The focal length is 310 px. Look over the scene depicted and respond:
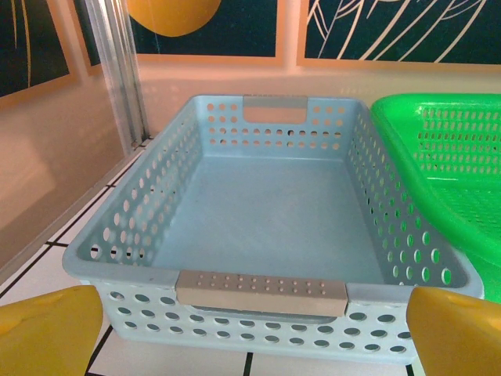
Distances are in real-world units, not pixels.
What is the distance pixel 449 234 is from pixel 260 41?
1.225 ft

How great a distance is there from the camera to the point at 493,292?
8.56 inches

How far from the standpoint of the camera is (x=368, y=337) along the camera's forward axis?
17.4 centimetres

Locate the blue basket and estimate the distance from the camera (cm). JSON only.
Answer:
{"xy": [262, 292], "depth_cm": 14.2}

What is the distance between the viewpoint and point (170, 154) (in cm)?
30.8

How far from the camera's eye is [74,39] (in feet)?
1.310

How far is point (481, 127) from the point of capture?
34.3 cm

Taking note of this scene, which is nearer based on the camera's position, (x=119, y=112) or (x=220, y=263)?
(x=220, y=263)

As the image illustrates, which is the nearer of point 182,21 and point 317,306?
point 317,306

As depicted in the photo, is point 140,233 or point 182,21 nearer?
point 140,233

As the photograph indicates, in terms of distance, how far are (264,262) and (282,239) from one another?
0.032 metres

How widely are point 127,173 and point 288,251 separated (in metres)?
0.146

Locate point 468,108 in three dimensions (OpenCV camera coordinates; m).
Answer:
(0.240, -0.089, 0.335)

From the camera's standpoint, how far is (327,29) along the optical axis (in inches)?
16.37

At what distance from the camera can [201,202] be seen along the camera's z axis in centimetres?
33.0

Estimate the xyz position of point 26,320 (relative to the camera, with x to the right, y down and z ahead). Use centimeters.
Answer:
(-5.1, 3.0, 7.0)

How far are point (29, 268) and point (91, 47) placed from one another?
0.317 metres

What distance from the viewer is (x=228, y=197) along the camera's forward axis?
340mm
